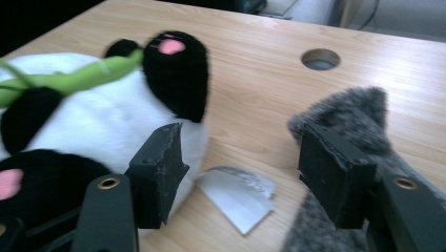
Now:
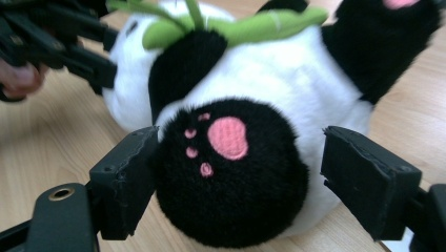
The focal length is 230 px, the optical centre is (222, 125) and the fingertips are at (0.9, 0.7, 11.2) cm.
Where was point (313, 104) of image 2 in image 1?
[125, 132]
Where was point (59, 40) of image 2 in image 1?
out of view
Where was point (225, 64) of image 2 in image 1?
[60, 113]
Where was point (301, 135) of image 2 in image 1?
[113, 159]
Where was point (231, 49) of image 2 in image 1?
[66, 99]
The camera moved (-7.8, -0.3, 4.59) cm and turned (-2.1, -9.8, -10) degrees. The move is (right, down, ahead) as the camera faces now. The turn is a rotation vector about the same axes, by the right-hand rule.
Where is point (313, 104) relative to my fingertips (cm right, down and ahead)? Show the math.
Same point in image 1: (125, 132)
Lens distortion: small
Corrected for the turn = (125, 132) rotated by (2.1, 9.8, 10) degrees = (169, 111)
Disparity in x = 169 - 313 = -144 px
Pixels from centre = 169 - 222 = -53 px
Depth = (focal length * move right - pixels from centre * move ahead) / disparity = (230 * (-7.8) - (-53) * 4.59) / (-144) = (-1794 - (-243.27)) / (-144) = -1550.73 / (-144) = 10.8 cm
Right of the camera = (x - centre x) * depth / focal length = (313 - 222) * 10.8 / 230 = 4.3 cm
Down from the camera = (y - centre y) * depth / focal length = (104 - 125) * 10.8 / 230 = -1.0 cm
Offset = (right, down, depth) - fingertips = (4.3, -1.0, 10.8) - (0.9, 0.7, 11.2) = (3.4, -1.7, -0.4) cm
Between the fingers? maybe
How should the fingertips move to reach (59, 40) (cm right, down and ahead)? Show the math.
Same point in image 1: out of view, so can't triangulate
Depth by eye: about 22.0 cm
Right of the camera: about -15.8 cm
Down from the camera: about -8.3 cm
Offset = (right, down, depth) - fingertips = (-15.8, -8.3, 22.0) - (0.9, 0.7, 11.2) = (-16.7, -9.0, 10.8) cm
Between the fingers? no
